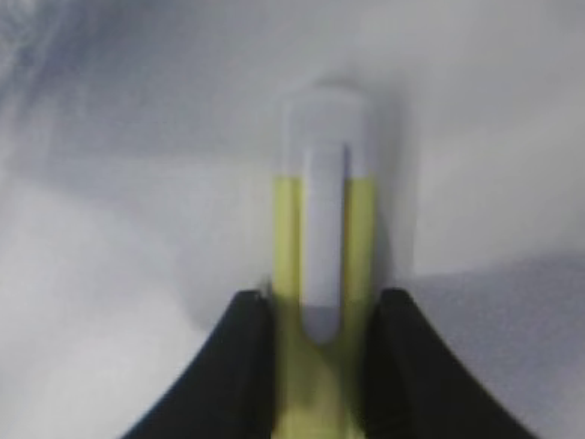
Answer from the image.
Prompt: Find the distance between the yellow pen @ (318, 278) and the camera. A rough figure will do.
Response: 11 cm.

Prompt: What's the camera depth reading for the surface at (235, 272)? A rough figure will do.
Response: 13 cm.

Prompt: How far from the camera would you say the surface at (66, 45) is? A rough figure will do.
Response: 12 cm.

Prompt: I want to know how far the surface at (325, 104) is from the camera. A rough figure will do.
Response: 11 cm.

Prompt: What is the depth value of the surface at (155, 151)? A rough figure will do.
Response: 12 cm.

